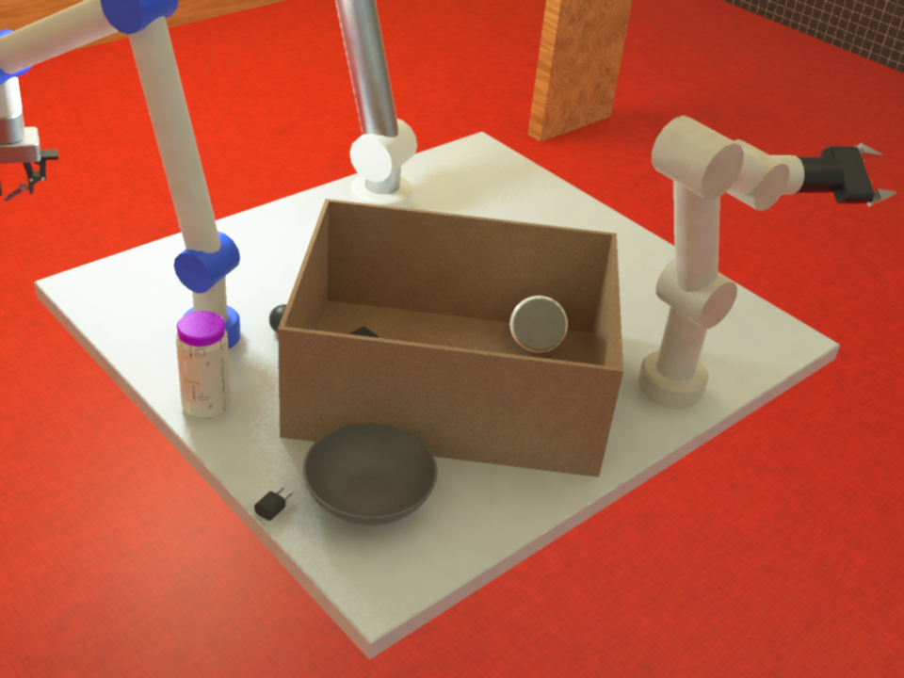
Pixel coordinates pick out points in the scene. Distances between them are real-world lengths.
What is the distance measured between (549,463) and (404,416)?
18.9 centimetres

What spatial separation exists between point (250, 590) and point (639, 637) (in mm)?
750

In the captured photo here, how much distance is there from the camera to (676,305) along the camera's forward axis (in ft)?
4.641

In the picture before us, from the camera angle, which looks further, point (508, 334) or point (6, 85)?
point (508, 334)

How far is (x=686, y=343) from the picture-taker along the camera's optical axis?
4.732ft

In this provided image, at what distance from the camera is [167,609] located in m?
2.078

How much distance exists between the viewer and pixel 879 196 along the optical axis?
1.557 metres

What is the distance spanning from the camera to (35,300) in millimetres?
2789

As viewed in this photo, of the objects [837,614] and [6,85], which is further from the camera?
[837,614]

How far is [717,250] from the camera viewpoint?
1.352 m

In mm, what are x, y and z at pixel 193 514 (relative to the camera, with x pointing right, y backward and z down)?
(-529, -2270, 359)

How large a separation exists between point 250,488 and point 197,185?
380 mm

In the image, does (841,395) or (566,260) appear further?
(841,395)

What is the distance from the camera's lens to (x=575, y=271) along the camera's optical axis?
154.4 centimetres

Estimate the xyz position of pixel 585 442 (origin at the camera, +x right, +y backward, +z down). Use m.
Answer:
(0.161, -1.340, 0.125)

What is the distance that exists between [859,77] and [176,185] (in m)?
3.655

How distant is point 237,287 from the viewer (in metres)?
1.624
